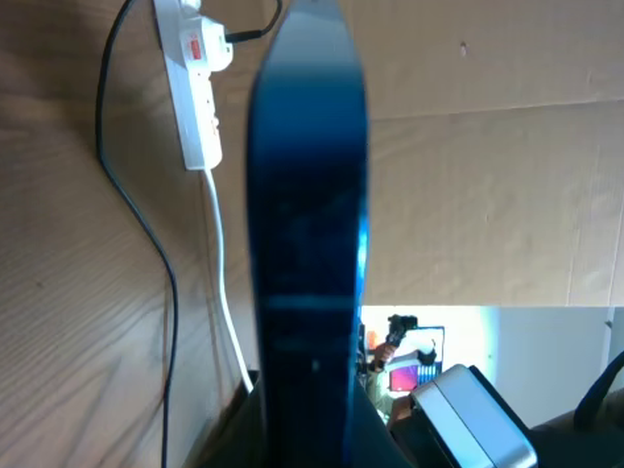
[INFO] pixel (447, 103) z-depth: 80.4 centimeters
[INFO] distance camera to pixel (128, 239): 36.2 centimeters
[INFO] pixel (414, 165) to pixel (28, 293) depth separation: 59.4 centimeters
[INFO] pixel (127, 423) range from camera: 34.8 centimeters
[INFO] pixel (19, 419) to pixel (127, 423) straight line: 11.3 centimeters
